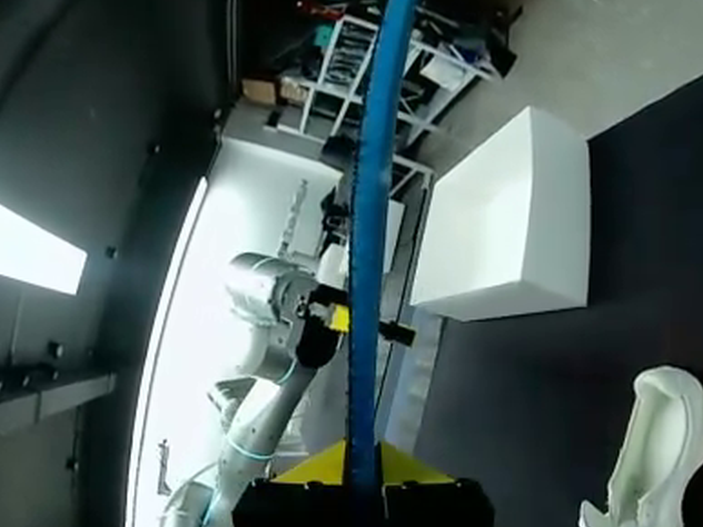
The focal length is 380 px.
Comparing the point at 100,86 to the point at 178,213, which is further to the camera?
the point at 178,213

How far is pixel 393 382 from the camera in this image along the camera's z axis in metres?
1.193

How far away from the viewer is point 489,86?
2968 millimetres

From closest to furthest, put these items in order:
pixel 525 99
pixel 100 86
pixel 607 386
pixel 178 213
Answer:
1. pixel 607 386
2. pixel 525 99
3. pixel 100 86
4. pixel 178 213

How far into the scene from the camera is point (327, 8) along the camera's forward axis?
2.697 m

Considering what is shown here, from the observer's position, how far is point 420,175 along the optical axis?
4.057 meters

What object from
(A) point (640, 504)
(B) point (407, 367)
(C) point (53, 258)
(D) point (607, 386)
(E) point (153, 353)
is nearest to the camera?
(A) point (640, 504)

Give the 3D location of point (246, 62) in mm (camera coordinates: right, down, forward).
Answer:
(-1382, -2659, 4395)

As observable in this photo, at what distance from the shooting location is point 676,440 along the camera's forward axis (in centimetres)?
22.6

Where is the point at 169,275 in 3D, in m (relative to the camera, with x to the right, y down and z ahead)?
(-2.287, 0.105, 4.432)

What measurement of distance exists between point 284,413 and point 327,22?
3.266 m

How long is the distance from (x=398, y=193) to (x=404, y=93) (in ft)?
3.992

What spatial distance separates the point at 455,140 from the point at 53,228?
3.885m

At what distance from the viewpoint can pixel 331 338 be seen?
511 millimetres

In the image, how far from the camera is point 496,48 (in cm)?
270.1

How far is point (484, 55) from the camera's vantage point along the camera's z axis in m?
2.787

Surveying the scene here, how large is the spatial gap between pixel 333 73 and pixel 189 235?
2657 mm

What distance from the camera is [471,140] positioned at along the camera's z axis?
10.121ft

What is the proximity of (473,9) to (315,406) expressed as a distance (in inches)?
142.15

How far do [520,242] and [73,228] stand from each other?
4025 mm

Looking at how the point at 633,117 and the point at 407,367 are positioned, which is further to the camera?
the point at 407,367

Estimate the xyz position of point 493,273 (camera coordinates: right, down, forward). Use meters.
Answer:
(0.205, 0.012, 0.529)

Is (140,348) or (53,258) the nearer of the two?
(53,258)
